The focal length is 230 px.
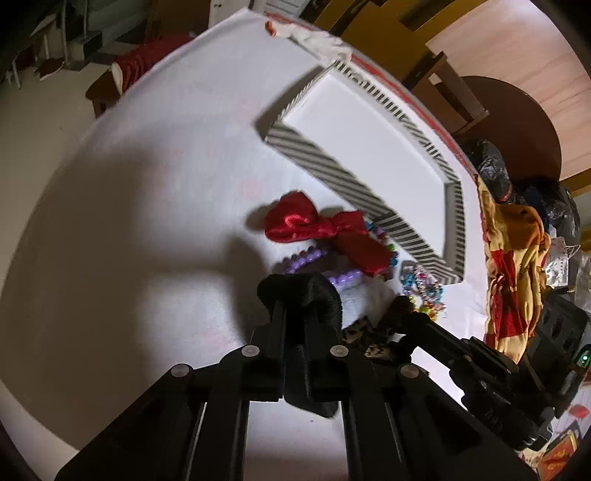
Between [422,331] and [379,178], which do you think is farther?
[379,178]

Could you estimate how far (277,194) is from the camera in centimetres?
20.2

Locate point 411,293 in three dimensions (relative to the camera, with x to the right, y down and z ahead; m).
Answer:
(0.146, 0.056, 0.257)

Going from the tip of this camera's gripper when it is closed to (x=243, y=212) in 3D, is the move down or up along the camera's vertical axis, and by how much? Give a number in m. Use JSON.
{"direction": "up", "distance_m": 0.065}

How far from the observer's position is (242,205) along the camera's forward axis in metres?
0.184

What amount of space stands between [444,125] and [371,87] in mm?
811

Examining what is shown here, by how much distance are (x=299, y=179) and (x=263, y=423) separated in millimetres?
228

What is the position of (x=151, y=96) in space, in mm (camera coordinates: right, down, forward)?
(-150, -157, 160)

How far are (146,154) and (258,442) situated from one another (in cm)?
26.7

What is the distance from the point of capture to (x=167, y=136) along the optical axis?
164 mm

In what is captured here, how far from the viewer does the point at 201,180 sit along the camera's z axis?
0.564 ft

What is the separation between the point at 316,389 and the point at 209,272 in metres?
0.123

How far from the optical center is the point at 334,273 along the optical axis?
173 mm

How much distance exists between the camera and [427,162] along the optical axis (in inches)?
14.19

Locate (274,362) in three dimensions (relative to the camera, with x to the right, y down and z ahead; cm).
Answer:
(-0.8, 3.9, 7.2)

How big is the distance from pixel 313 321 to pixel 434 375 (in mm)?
307

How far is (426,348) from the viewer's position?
0.140m

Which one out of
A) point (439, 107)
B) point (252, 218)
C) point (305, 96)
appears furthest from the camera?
point (439, 107)

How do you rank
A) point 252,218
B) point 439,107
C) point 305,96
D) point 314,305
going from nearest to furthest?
1. point 314,305
2. point 252,218
3. point 305,96
4. point 439,107

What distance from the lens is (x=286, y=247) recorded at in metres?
0.194

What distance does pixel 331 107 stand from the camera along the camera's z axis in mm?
266

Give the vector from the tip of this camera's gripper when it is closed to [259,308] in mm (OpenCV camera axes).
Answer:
(-28, 12, 42)

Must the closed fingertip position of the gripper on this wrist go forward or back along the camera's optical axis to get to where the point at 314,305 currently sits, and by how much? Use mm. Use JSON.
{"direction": "back", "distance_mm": 22}

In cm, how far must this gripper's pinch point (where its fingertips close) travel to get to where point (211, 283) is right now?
7.0

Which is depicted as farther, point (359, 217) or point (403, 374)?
point (359, 217)

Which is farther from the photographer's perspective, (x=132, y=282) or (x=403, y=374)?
(x=132, y=282)

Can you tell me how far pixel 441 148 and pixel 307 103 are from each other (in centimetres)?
41.0
